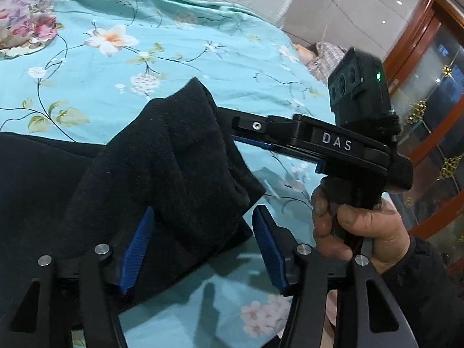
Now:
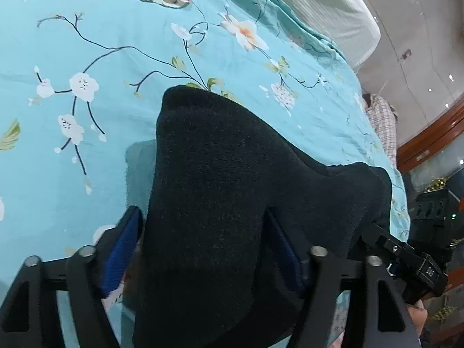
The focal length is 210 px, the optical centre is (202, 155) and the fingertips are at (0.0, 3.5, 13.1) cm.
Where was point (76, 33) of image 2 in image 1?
out of view
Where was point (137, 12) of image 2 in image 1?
[4, 73]
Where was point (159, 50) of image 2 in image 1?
[14, 99]
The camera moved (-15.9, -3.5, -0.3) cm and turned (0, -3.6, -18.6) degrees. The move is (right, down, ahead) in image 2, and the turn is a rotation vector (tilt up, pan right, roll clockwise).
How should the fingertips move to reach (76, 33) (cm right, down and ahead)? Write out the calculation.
In image 1: out of view, so can't triangulate
Depth by eye ~ 16.2 cm
Right of the camera ~ -13.3 cm
Down from the camera ~ -12.7 cm
From the fingertips = (right, down, depth) - fingertips = (-13.3, -12.7, 16.2) - (0.0, 3.5, 13.1) = (-13.3, -16.2, 3.1) cm
Between the fingers? no
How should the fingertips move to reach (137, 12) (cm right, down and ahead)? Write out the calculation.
In image 1: (4, 73)
Lens distortion: too large to triangulate
Depth by eye ~ 22.1 cm
Right of the camera ~ -8.7 cm
Down from the camera ~ -18.9 cm
From the fingertips = (right, down, depth) - fingertips = (-8.7, -18.9, 22.1) - (0.0, 3.5, 13.1) = (-8.7, -22.4, 9.0) cm
Between the fingers? no
